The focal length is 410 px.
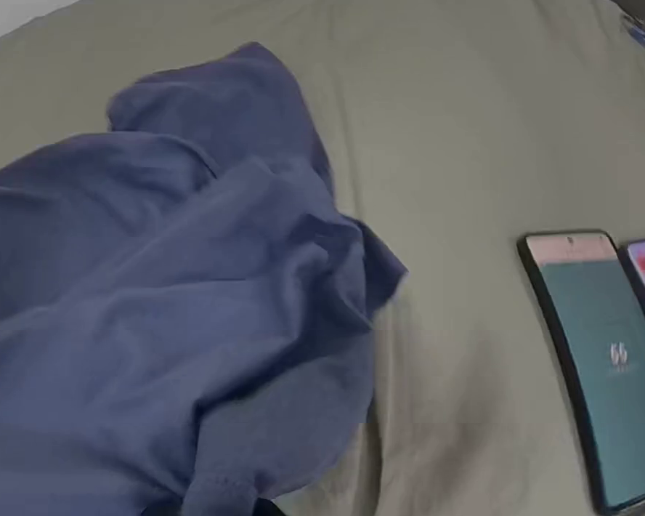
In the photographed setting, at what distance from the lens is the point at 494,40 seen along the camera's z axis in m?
0.41

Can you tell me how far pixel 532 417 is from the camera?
0.18 metres

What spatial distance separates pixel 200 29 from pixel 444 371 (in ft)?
1.56

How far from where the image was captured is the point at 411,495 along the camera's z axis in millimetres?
158

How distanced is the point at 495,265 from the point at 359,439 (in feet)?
0.42

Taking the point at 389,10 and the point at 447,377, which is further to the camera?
the point at 389,10

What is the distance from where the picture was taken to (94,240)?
0.23 meters

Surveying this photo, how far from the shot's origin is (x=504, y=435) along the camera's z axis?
0.17 metres

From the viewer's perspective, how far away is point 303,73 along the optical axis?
362 millimetres

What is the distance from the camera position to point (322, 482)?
16.1cm

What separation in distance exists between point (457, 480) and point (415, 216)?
15.1cm

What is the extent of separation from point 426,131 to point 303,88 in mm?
112

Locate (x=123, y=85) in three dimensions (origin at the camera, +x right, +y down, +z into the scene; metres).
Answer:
(-0.197, -0.192, 0.382)

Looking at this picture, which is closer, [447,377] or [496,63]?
[447,377]

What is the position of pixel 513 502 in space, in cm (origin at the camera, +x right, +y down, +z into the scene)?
(9.5, 10.3, 15.6)

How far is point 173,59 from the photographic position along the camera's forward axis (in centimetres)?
40.5

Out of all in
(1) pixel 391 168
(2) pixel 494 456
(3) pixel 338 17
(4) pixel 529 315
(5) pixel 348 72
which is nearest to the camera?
(2) pixel 494 456

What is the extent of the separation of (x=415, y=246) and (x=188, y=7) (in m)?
0.53

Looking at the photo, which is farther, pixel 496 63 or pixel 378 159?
pixel 496 63

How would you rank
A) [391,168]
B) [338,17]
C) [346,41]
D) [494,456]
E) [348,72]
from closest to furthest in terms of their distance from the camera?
[494,456] < [391,168] < [348,72] < [346,41] < [338,17]

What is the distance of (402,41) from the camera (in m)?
0.40

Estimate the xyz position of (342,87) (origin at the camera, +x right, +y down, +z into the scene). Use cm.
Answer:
(2.3, -14.6, 34.3)

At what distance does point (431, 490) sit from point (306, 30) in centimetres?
44.1
